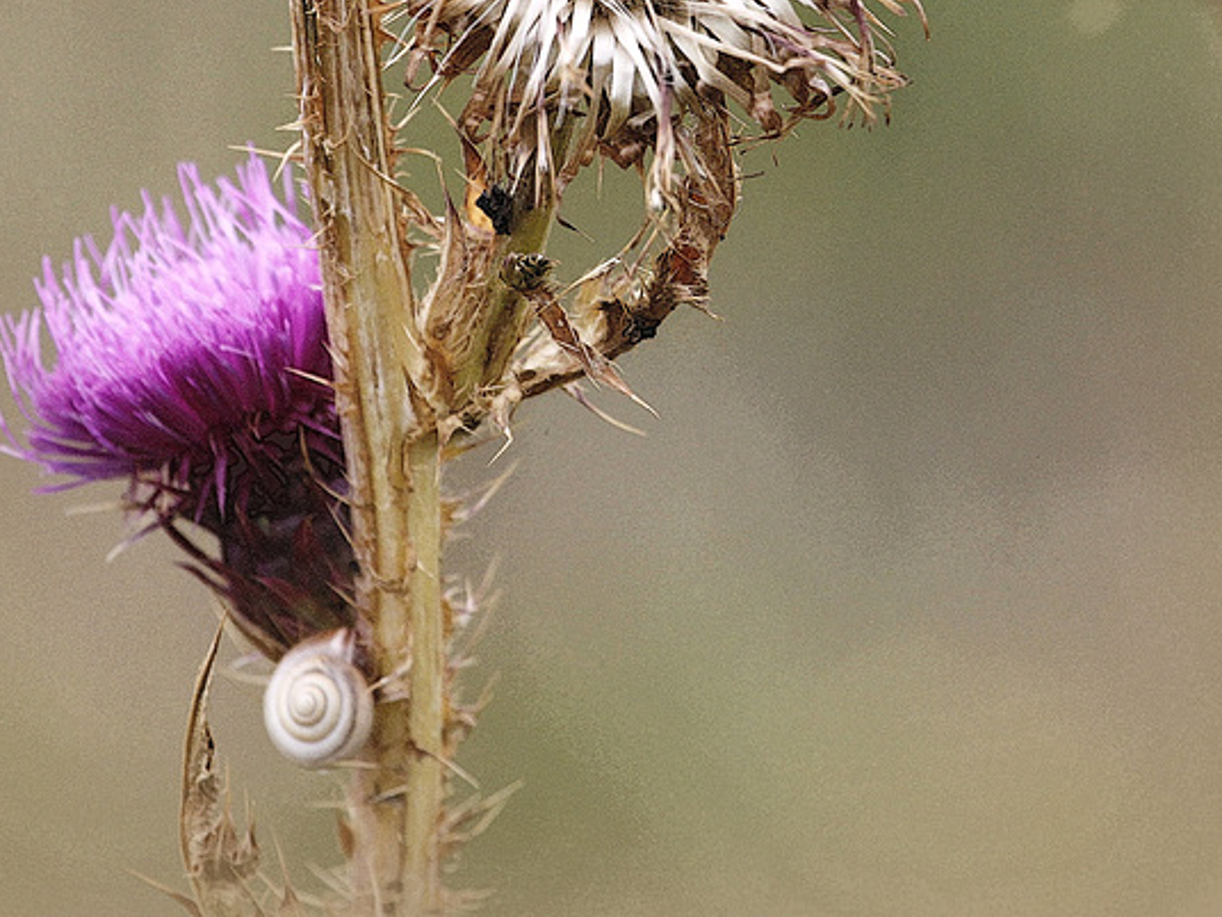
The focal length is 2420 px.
Give me the width of the snail shell located at x=318, y=701, please.
=> 0.010 meters.
0.02 meters of clearance, enough for the purple thistle flower? Answer yes or no.
=> No.
